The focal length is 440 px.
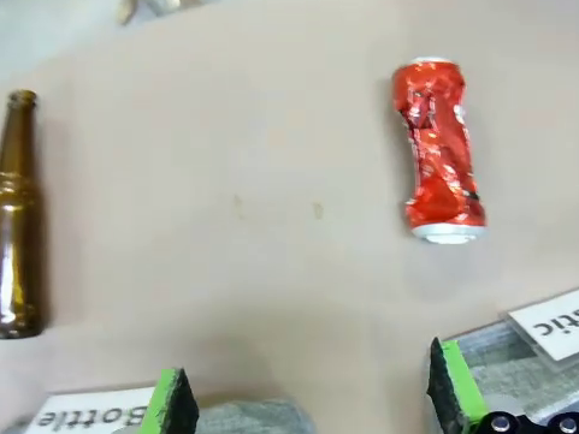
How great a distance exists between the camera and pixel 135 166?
1.084 feet

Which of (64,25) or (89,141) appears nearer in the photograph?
(89,141)

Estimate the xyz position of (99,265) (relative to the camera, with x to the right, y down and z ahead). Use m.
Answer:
(-0.151, 0.036, 0.324)

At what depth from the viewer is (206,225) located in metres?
0.324

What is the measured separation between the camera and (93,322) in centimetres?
31.9

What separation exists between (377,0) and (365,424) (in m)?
0.347

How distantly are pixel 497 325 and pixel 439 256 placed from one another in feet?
0.236

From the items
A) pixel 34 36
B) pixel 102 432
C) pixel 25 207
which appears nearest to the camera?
pixel 102 432

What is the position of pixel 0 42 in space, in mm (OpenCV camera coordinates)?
(-1087, -686, 1312)

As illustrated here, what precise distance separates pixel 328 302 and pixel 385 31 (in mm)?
224

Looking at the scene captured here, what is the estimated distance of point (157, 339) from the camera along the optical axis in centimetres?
31.7

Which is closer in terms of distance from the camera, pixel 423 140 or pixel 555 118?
pixel 423 140

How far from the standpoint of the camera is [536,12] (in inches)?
13.14

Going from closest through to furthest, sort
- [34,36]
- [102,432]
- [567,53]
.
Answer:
[102,432] → [567,53] → [34,36]

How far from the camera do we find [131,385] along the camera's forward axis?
31.4 cm

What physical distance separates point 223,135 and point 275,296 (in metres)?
0.129

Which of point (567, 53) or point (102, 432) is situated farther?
point (567, 53)

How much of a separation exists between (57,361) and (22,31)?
4.982ft

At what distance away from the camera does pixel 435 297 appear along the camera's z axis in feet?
1.033

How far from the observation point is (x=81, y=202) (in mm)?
329

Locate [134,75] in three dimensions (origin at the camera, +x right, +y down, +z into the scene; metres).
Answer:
(-0.129, -0.121, 0.338)

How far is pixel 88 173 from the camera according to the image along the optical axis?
1.086ft

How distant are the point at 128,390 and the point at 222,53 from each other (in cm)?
28.0
